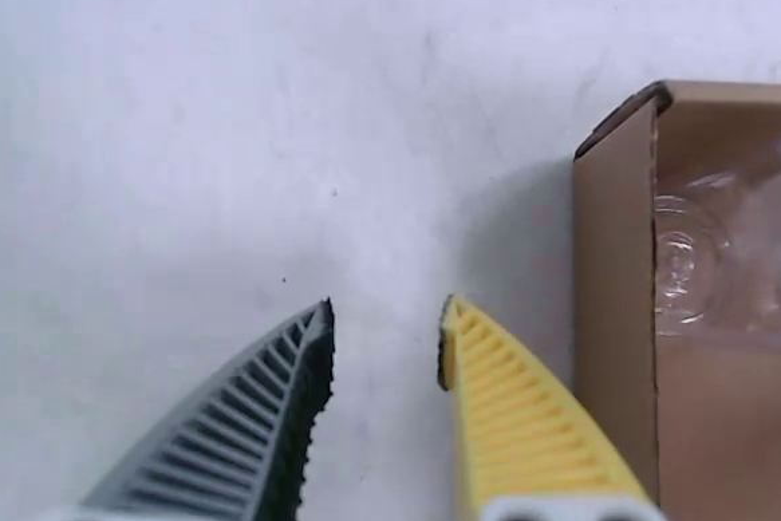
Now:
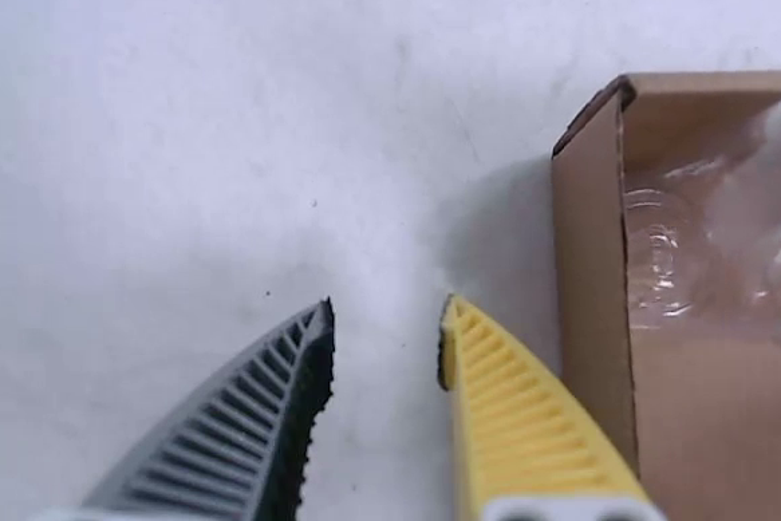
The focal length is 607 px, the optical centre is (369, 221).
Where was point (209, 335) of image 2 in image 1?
[223, 322]
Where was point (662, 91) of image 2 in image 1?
[699, 100]
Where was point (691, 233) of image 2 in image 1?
[709, 242]
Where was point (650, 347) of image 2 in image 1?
[663, 354]
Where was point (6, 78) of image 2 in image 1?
[27, 52]
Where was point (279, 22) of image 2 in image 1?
[306, 9]
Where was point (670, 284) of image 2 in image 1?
[684, 291]
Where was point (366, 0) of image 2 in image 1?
out of view
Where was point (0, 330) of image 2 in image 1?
[11, 306]
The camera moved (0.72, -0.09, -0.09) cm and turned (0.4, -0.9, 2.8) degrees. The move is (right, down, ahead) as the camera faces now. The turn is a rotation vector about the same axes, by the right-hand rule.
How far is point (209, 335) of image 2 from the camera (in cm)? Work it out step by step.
Same point in image 1: (223, 322)
Lens distortion: small
Without the rotation = (223, 322) rotated by (-0.4, 0.9, -2.8) degrees = (238, 333)
Shift in x = 238 - 209 = 29 px
Pixels from centre = 238 - 369 = -131 px
Depth = (focal length * move right - pixels from centre * move ahead) / shift = (607 * 0.72 - (-131) * (-0.09)) / 29 = (437.04 - 11.79) / 29 = 425.25 / 29 = 14.7 cm
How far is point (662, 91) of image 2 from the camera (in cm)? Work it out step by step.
Same point in image 1: (699, 100)
Lens distortion: small
Without the rotation = (699, 100) rotated by (-0.4, 0.9, -2.8) degrees = (705, 87)
Shift in x = 705 - 662 = 43 px
Pixels from centre = 705 - 369 = 336 px
Depth = (focal length * move right - pixels from centre * move ahead) / shift = (607 * 0.72 - 336 * (-0.09)) / 43 = (437.04 - (-30.24)) / 43 = 467.28 / 43 = 10.9 cm
